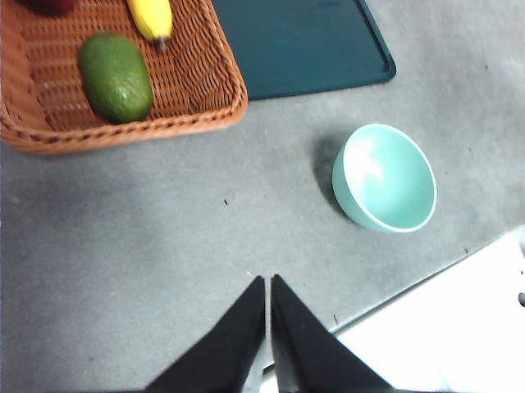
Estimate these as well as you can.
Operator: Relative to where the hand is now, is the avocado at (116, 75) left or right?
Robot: left
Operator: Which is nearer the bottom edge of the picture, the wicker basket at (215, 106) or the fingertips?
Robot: the fingertips
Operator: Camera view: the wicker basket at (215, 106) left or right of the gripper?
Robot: left
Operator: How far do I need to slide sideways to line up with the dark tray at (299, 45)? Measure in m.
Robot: right: 0.04 metres
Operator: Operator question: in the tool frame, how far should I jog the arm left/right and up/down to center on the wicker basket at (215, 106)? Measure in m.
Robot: left: 0.05 metres / up: 0.03 metres
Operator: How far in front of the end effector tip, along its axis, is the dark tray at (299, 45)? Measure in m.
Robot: roughly 0.40 metres
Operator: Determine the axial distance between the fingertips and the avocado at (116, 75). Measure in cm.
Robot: roughly 20 centimetres
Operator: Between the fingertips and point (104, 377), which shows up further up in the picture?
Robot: the fingertips
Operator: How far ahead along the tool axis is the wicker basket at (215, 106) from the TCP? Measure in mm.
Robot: roughly 246 millimetres
